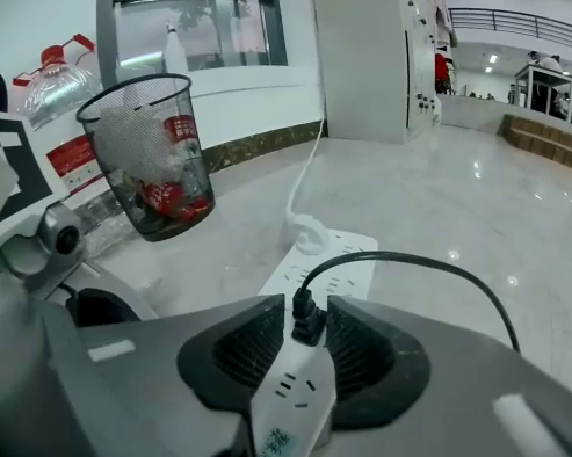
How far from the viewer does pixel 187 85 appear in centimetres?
24.4

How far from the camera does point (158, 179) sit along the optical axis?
0.894 feet

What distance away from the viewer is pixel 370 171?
1.311ft

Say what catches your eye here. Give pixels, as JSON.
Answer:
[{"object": "cable", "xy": [427, 262]}, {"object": "plug", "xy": [309, 320]}]

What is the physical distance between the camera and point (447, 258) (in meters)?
0.158

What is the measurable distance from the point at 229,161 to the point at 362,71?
2.257ft

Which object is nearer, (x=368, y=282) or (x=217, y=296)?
(x=368, y=282)

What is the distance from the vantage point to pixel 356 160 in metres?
0.480

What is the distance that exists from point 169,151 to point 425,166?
23.79 inches

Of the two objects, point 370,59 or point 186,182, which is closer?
point 186,182

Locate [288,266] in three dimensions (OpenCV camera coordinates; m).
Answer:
(0.002, 0.038, 0.174)

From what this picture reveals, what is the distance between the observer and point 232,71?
496 mm

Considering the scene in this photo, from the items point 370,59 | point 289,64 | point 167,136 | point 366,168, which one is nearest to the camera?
point 167,136

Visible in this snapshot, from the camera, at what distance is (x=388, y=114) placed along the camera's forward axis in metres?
0.565

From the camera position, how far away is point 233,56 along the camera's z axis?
744mm

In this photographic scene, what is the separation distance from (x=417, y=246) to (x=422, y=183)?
0.690ft

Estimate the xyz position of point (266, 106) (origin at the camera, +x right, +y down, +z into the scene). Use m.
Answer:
(-0.094, -0.505, 0.630)

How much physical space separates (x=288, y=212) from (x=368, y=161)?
334 mm
